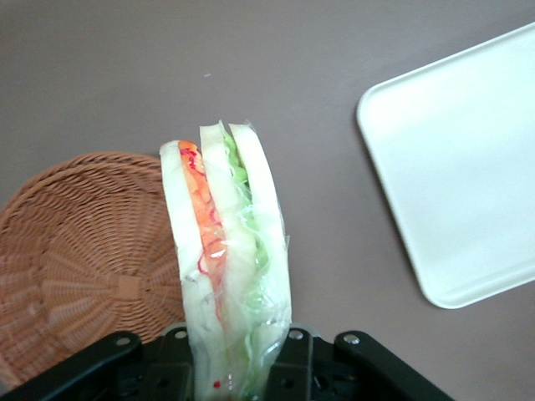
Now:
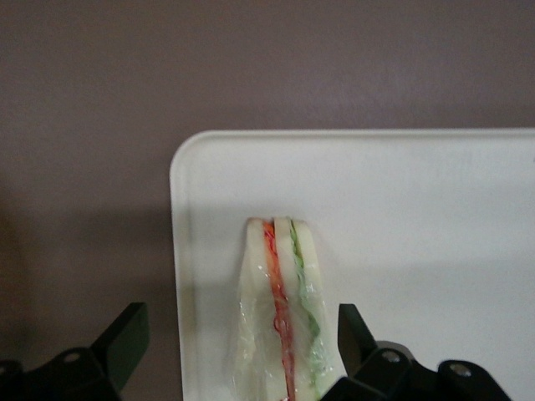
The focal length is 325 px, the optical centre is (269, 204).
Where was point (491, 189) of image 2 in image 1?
out of view
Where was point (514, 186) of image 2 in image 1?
out of view
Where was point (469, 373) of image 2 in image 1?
on the gripper
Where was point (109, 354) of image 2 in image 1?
on the gripper
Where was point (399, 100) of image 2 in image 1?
[485, 19]
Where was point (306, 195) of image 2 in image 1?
[447, 103]
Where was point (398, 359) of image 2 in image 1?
on the gripper
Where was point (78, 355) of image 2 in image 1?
on the gripper
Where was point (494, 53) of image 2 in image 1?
out of view
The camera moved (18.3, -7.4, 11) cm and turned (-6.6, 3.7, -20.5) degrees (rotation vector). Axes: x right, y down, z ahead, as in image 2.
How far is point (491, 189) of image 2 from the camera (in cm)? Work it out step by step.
In image 1: out of view, so can't triangulate
Depth by eye ≈ 25.8 cm
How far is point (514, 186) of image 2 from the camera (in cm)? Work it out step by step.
In image 1: out of view, so can't triangulate
Depth by eye ≈ 25.8 cm
